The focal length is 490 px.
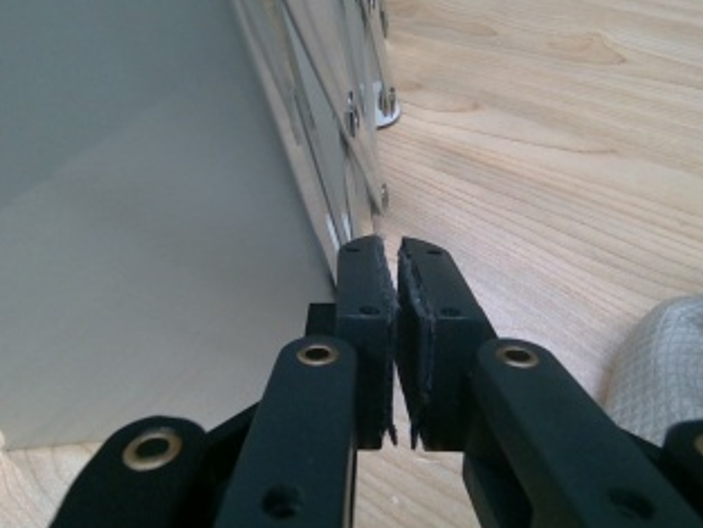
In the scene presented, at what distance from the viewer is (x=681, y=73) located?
0.751 feet

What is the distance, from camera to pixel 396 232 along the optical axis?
20.3 cm

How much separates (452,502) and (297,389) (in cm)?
10.4

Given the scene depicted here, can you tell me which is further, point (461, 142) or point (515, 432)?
point (461, 142)

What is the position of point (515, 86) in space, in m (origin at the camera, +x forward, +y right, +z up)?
(0.241, 0.082, 0.088)

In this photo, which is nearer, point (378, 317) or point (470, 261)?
point (378, 317)

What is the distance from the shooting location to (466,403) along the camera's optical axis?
0.079m

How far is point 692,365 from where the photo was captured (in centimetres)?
13.7

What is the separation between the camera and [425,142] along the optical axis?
229 mm

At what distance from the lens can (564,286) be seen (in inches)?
7.00

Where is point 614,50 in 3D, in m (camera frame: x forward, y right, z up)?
(0.246, 0.133, 0.108)

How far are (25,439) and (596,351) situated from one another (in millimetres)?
200

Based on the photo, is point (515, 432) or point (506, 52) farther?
point (506, 52)

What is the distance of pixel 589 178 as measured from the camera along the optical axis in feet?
0.667

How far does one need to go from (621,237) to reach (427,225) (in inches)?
2.89

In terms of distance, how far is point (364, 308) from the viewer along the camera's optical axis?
8.2 cm

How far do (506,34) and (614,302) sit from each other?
0.168 m

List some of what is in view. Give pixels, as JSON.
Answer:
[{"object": "large grey plate", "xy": [86, 252]}, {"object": "riveted hinge strips", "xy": [342, 117]}]
